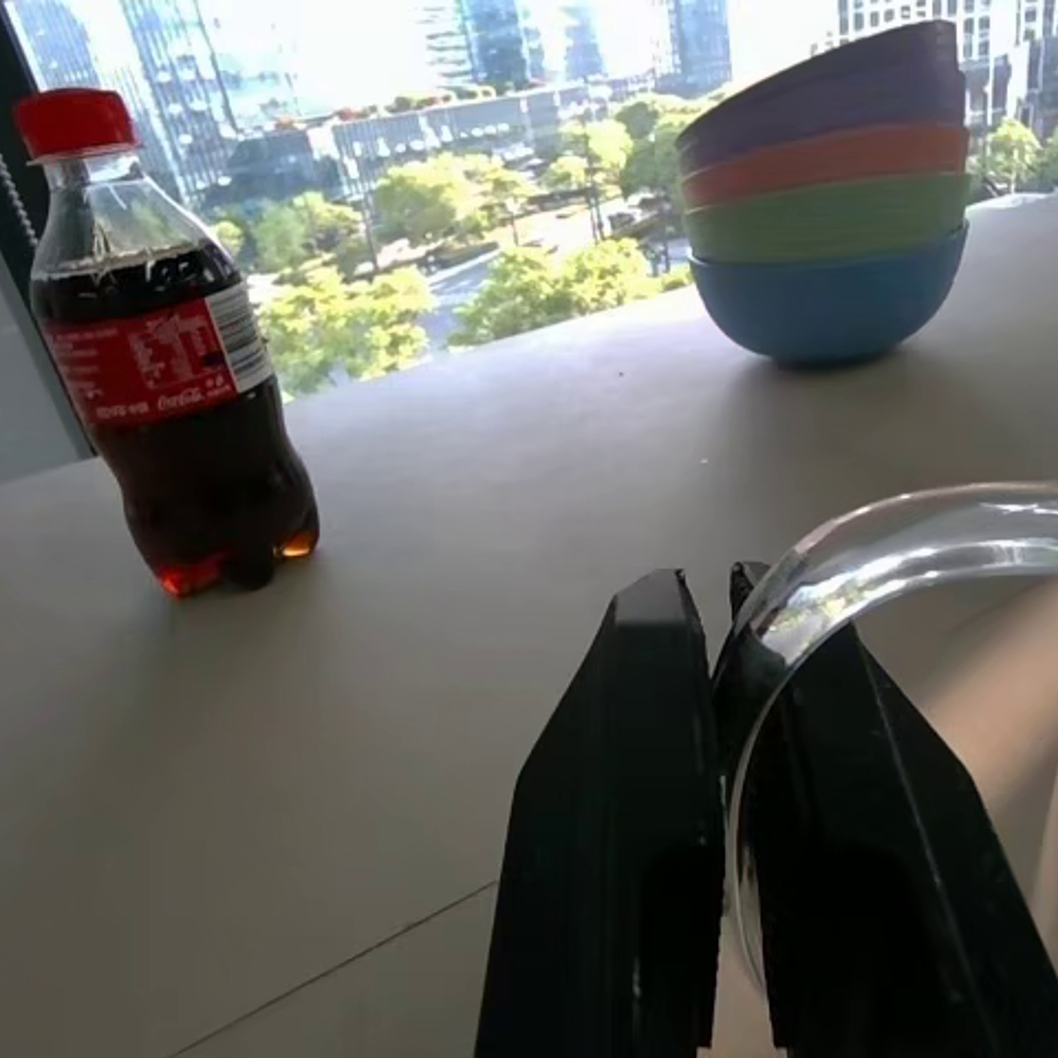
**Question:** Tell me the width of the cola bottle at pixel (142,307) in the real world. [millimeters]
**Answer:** roughly 58 millimeters

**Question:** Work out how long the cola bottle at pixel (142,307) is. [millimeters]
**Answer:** roughly 154 millimeters

